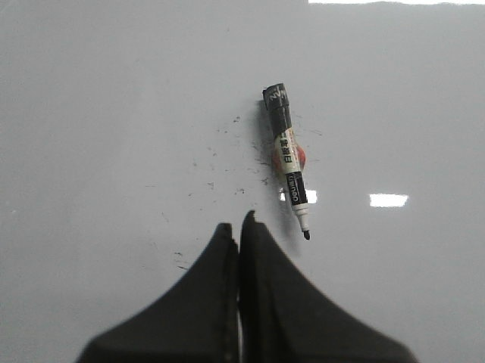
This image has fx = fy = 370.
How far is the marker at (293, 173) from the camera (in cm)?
32.8
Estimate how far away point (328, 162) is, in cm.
34.8
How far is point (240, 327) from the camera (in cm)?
9.1
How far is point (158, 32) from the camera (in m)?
0.375
